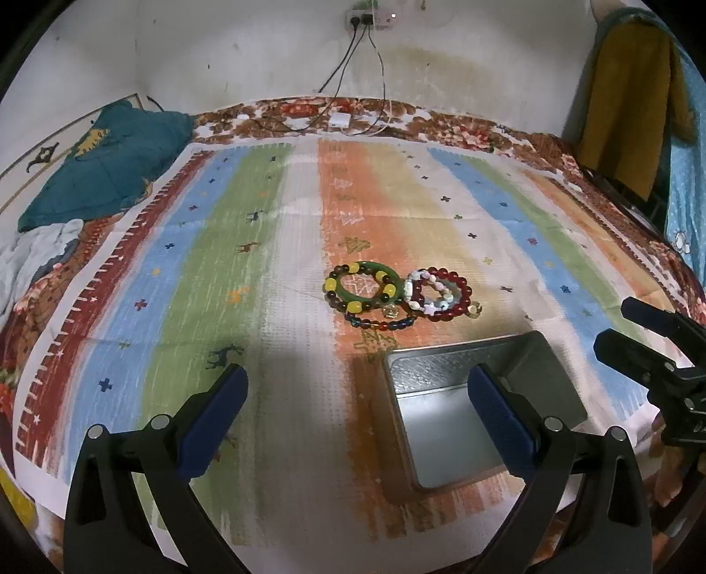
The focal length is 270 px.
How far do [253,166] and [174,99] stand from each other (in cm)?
77.5

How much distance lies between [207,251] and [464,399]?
351 mm

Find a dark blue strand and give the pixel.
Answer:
[382,323]

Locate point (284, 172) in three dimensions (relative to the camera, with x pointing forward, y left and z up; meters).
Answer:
(0.506, 0.151, 0.245)

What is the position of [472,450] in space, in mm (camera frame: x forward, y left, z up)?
(181, -94, -130)

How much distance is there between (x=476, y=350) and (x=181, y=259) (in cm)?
35.7

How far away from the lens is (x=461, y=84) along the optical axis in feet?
2.763

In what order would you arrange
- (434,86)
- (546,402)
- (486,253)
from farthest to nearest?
(434,86) → (486,253) → (546,402)

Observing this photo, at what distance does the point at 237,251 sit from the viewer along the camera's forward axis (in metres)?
0.325

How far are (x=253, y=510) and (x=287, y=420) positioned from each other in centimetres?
7.9

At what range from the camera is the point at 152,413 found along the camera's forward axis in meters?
0.167

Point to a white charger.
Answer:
(340, 119)

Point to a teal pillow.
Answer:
(106,164)

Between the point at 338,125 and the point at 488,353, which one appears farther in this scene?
the point at 338,125

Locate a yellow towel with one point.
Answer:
(631,102)

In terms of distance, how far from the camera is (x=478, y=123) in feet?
2.993

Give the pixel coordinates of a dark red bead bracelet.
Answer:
(450,294)

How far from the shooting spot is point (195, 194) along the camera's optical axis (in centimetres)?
43.8

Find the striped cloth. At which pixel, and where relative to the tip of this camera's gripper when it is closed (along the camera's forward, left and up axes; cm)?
(247, 274), offset (16.8, 12.9, 5.5)

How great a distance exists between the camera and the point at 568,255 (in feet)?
1.353

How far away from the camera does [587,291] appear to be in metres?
0.342

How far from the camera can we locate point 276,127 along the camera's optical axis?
0.740m

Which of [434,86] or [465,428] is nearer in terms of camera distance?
[465,428]
